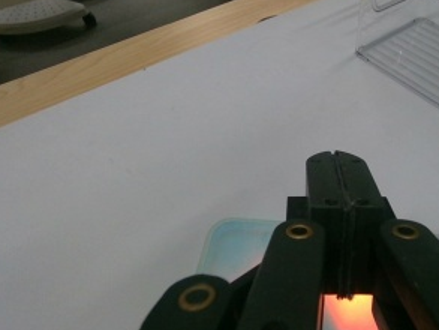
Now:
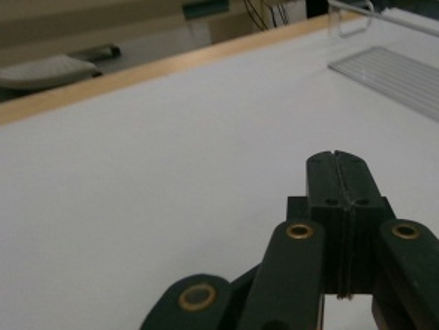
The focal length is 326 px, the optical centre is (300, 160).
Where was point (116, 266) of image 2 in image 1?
out of view
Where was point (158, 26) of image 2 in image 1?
out of view
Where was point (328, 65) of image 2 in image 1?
[358, 50]
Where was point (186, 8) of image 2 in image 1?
out of view
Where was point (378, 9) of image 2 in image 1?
out of view
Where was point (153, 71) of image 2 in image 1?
[132, 50]
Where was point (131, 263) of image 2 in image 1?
out of view
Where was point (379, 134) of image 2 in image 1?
[429, 170]
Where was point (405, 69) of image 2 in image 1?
out of view
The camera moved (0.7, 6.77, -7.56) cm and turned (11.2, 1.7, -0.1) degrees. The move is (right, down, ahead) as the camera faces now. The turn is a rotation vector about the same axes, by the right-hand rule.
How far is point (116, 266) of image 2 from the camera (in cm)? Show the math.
Same point in image 1: out of view, so can't triangulate
Depth by eye ≈ 18.1 cm
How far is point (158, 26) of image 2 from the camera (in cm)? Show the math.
Same point in image 1: out of view, so can't triangulate
Depth by eye ≈ 130.4 cm
